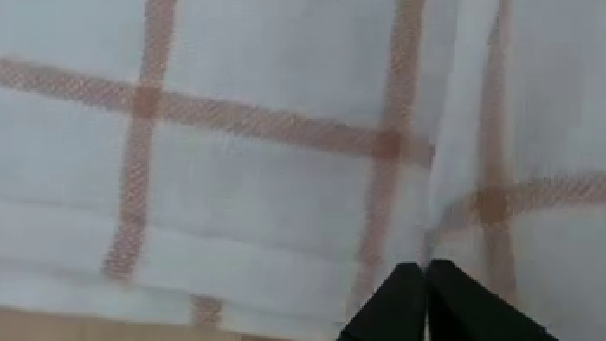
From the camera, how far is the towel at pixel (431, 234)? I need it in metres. roughly 0.128 metres
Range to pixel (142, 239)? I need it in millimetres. roughly 139 millimetres
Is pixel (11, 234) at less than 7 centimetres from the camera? no
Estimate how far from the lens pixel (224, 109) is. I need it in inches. roughly 5.3 inches
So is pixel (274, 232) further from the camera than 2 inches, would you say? yes
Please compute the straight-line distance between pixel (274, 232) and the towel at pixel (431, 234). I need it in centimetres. roughly 3.7 centimetres
